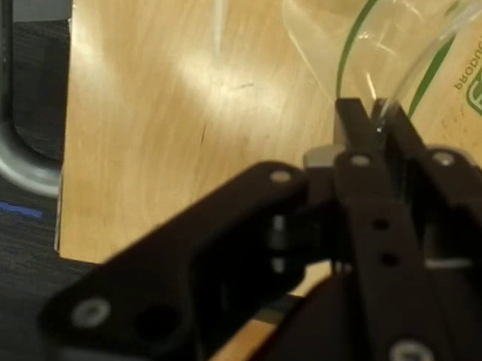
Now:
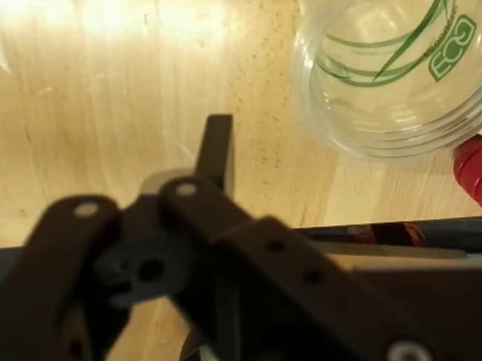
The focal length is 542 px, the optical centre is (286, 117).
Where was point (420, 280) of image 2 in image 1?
on the gripper
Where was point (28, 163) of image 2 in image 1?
[188, 169]
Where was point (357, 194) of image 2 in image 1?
out of view
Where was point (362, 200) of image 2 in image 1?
out of view
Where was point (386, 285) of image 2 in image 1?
on the gripper
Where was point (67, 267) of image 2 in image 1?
on the gripper
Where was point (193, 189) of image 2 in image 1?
on the gripper
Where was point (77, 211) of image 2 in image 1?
on the gripper
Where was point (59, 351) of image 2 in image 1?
on the gripper
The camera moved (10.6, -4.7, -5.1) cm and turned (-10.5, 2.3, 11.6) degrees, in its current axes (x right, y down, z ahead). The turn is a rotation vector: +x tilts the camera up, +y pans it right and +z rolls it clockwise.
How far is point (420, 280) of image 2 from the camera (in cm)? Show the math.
In image 1: it moves with the camera, so can't triangulate
Depth ≈ 9.2 cm
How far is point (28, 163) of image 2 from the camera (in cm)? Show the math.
In image 1: (188, 169)
Lens distortion: small
Without the rotation = (188, 169) rotated by (10.5, -2.3, -11.6) degrees = (168, 91)
Disparity in x = 168 - 28 = 140 px
Pixels from centre = 168 - 286 = -118 px
Depth = (focal length · move right - pixels from centre · move ahead) / disparity = (542 · 10.6 - (-118) · (-5.1)) / 140 = (5745.2 - 601.8) / 140 = 5143.4 / 140 = 36.7 cm
